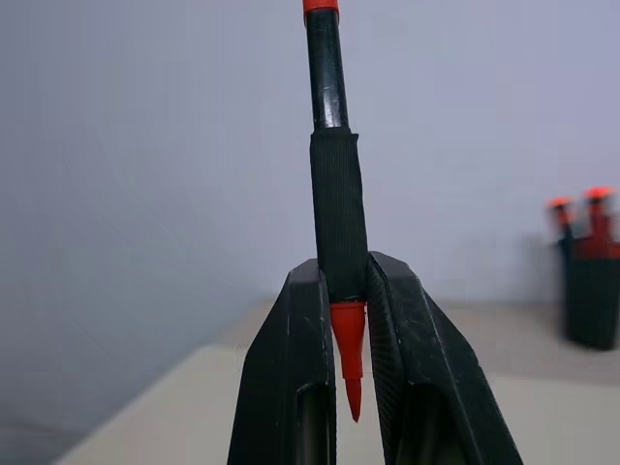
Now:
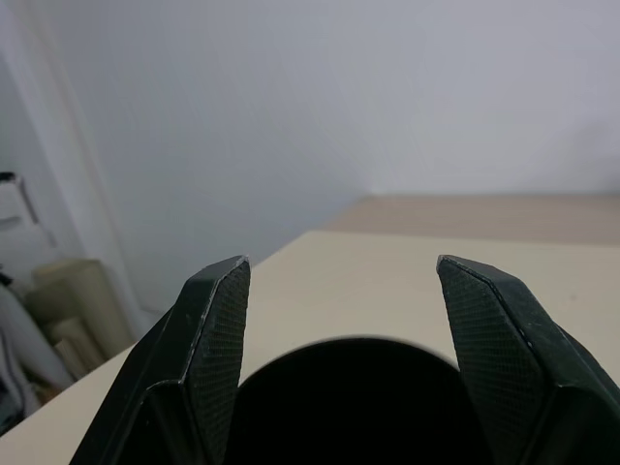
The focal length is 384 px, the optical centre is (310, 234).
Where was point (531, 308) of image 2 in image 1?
on the gripper
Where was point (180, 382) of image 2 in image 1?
on the gripper
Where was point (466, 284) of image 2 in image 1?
on the gripper
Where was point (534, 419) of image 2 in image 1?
on the gripper
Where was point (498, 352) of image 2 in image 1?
on the gripper
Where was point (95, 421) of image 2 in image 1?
on the gripper
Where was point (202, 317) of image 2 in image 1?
on the gripper
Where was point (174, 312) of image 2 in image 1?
on the gripper
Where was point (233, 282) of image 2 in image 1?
on the gripper
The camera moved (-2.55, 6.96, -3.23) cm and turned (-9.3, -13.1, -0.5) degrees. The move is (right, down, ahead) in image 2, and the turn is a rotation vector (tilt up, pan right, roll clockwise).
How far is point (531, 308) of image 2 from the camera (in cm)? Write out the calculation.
Same point in image 1: it moves with the camera, so can't triangulate
Depth ≈ 6.9 cm
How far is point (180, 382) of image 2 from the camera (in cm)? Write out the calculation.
Same point in image 1: it moves with the camera, so can't triangulate
Depth ≈ 5.7 cm
